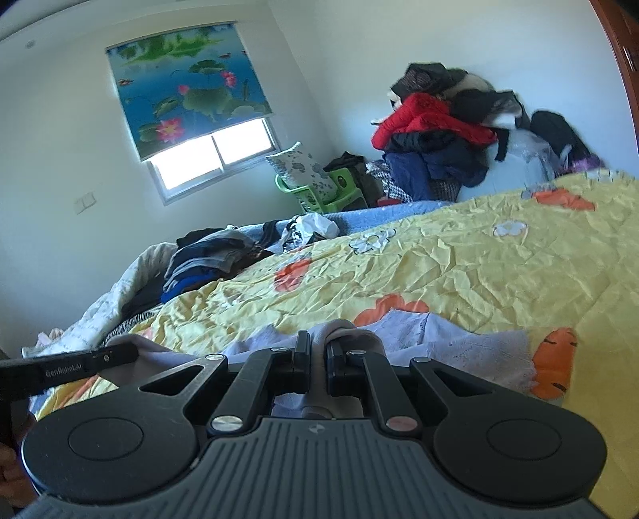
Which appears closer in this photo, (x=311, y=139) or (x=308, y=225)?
(x=308, y=225)

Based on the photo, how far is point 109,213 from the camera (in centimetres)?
171.7

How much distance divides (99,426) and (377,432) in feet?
0.20

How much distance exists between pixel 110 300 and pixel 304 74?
2.61 m

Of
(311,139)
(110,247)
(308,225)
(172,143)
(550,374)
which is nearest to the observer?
(550,374)

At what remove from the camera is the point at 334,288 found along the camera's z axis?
0.49 metres

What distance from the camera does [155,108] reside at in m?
1.80

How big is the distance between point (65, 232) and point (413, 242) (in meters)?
2.20

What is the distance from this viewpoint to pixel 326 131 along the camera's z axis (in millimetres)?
2705

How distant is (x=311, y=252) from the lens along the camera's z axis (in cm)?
70.5

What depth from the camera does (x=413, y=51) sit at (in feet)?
5.28

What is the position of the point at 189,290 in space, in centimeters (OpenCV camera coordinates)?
(-35.7, 6.7, 78.1)

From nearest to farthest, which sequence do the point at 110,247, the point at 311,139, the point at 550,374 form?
the point at 550,374
the point at 110,247
the point at 311,139

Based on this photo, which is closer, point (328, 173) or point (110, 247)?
point (110, 247)

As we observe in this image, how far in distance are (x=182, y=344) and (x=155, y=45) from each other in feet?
8.38

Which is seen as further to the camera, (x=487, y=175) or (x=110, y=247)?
(x=110, y=247)

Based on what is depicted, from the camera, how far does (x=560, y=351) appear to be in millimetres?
183

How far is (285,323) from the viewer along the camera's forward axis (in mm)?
438

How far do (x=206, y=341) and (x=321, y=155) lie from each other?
252.7 cm

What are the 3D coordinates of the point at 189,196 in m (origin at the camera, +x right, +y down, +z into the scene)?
(-0.957, -0.531, 2.054)

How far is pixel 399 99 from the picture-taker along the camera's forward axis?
1.53 metres

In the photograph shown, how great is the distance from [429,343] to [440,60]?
6.749 feet

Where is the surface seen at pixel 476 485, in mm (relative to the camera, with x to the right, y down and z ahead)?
(28, 38, 35)
